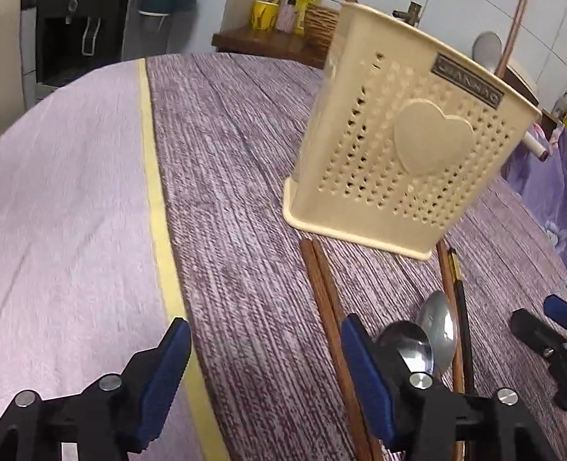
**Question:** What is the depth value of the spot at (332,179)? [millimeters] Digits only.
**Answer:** 196

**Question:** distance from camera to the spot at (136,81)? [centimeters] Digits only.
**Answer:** 33.1

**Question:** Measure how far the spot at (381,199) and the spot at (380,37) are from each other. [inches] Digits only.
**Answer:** 4.2

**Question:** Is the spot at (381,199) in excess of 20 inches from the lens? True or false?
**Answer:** False

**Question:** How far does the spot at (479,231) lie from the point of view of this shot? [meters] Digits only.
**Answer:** 0.313

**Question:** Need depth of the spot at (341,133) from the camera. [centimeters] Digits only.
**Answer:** 17.1

